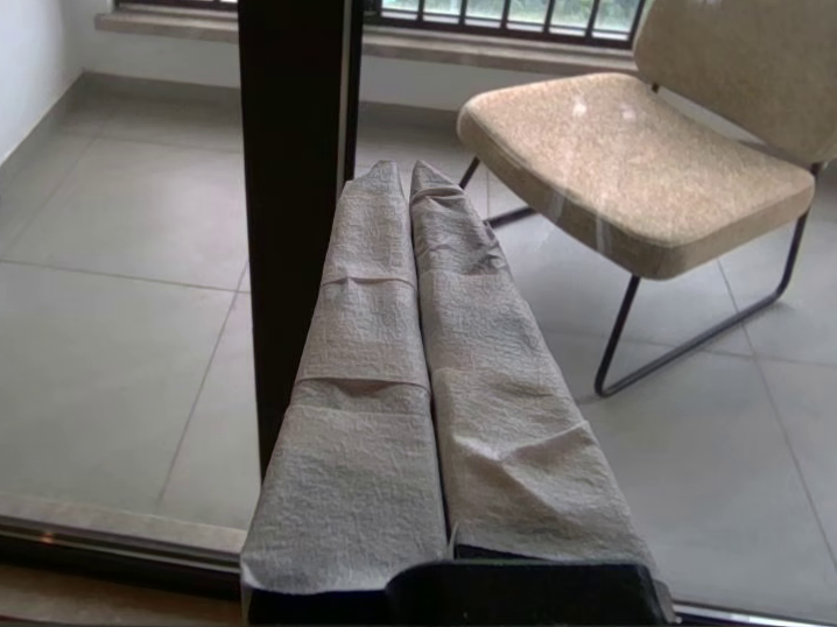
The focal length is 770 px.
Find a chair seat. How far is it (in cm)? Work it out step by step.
Location: (662, 194)
Edges: (483, 93), (751, 238)
Apparent size = √((751 - 483)² + (238 - 93)²) = 305 px
True size ≈ 60.9 cm
Distance = focal length · true size / apparent size = 770 · 60.9 / 305 = 153.7 cm
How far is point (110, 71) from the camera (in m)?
2.308
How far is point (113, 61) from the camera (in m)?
2.283
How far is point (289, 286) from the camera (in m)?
0.769
